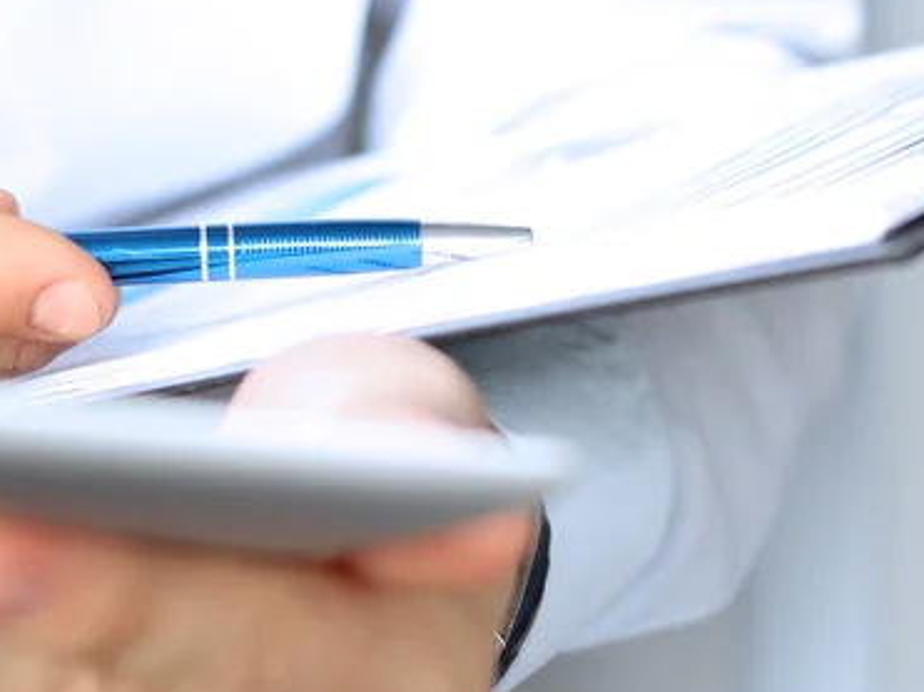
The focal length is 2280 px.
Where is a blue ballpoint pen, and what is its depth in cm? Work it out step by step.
Location: (287, 250)
Opposite edges: (78, 245), (526, 240)
Size in pixels = √((526 − 78)² + (245 − 240)²) = 448 px
Physical size ≈ 8.7 cm
Depth = focal length × physical size / size in pixels = 2280 × 8.7 / 448 = 44.3 cm
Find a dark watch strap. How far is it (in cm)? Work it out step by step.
Location: (526, 598)
Opposite edges: (499, 680), (546, 511)
Size in pixels = √((546 − 499)² + (680 − 511)²) = 175 px
Physical size ≈ 3.5 cm
Depth = focal length × physical size / size in pixels = 2280 × 3.5 / 175 = 45.6 cm
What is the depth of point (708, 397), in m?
0.574
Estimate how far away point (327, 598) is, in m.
0.327
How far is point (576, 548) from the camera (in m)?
0.507
